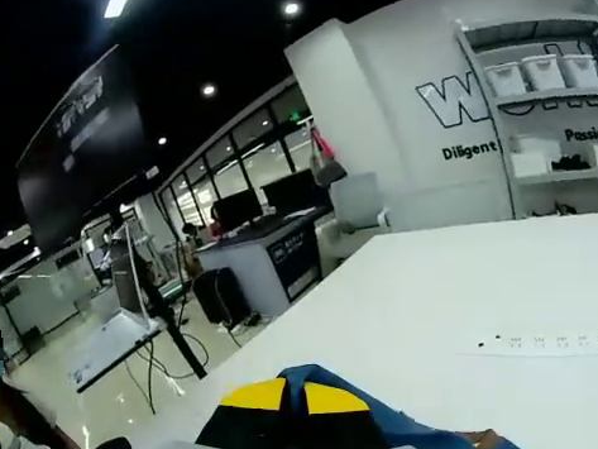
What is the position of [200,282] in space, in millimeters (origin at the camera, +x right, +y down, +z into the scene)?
(-923, 530, 2335)

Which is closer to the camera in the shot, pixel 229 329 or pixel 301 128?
pixel 229 329

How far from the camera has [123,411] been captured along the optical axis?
141.8 cm

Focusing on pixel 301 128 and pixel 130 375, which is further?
pixel 301 128

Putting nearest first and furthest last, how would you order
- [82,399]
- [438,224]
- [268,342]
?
1. [268,342]
2. [438,224]
3. [82,399]

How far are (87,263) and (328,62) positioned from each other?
566.2 centimetres

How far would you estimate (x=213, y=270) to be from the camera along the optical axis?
2.479 meters

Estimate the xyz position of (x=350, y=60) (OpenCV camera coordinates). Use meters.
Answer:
(0.489, -1.557, 2.132)

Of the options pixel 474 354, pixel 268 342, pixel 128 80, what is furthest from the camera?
pixel 268 342

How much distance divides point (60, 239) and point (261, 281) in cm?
182.4

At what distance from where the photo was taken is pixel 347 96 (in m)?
2.292

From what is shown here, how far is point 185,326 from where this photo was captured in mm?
2828

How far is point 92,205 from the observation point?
486 millimetres

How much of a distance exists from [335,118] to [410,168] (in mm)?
863

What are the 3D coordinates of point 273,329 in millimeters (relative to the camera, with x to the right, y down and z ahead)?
(-60, 250, 602)

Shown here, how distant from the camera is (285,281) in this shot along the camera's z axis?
2.211m

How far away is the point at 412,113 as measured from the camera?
2217 millimetres

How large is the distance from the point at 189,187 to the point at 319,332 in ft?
18.364

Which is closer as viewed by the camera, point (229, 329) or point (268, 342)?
point (268, 342)

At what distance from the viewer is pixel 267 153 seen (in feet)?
13.198

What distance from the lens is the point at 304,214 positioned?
8.209 feet

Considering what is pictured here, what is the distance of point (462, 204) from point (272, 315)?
75.20 inches

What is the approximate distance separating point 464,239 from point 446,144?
72.23 inches
